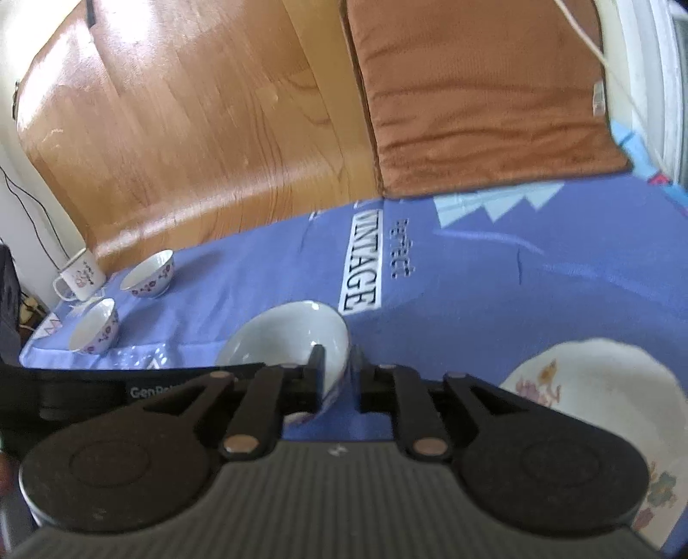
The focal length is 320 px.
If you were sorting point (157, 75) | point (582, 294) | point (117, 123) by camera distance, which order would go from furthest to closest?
point (117, 123) → point (157, 75) → point (582, 294)

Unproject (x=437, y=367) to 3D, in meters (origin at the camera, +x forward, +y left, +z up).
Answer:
(0.178, -0.061, -0.054)

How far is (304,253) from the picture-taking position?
35.0cm

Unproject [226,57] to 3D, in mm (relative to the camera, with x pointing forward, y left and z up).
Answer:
(366, 156, 314)

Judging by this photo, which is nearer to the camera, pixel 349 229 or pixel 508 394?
pixel 508 394

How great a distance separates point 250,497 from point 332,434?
0.441 ft

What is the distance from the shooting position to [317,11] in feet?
1.029

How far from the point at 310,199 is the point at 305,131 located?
103 millimetres

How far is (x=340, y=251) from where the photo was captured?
0.324 meters

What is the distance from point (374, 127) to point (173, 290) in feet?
1.152

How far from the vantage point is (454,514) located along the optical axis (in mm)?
37

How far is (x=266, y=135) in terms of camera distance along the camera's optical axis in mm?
444

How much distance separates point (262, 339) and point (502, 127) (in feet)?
1.317

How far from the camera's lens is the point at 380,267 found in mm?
279

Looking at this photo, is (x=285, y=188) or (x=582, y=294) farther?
(x=285, y=188)

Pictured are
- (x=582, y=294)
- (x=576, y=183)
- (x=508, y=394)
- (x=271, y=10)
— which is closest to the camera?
(x=508, y=394)

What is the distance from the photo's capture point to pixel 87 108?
16.24 inches

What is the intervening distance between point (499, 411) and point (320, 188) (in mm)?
433

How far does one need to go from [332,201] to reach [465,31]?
0.308m

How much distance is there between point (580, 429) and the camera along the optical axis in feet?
0.162

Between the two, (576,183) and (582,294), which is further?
(576,183)

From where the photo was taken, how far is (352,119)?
41.4 centimetres

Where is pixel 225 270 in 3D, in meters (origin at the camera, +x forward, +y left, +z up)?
(0.382, 0.134, 0.006)
